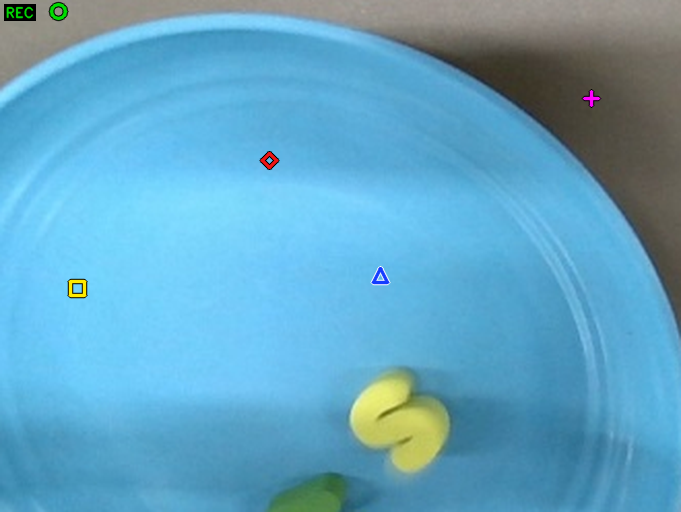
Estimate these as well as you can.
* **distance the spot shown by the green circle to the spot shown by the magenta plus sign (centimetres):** 13
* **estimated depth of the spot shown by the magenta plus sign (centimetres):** 18
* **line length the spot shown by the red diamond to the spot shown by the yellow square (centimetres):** 6
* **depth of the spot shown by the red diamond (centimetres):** 19
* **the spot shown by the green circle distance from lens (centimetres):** 20
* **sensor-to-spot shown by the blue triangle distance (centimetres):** 20
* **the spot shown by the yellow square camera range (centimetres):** 21
